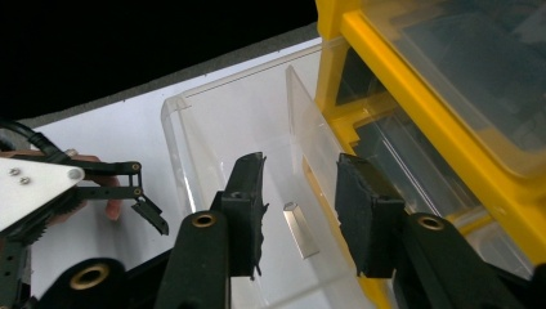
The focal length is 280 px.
Input: Camera-to-organizer seen at [412, 103] range?
Output: 0.125 metres
Input: How far are point [220, 89] and the organizer seen at [412, 103] from each other?
Output: 0.102 metres
Input: Where along the depth axis is point [95, 128], counting from the camera?
Output: 0.394 metres
Input: Depth to point [220, 89], please.
Output: 0.163 metres
Input: So how far away from us is point [280, 295] in this picture?
Output: 0.280 metres
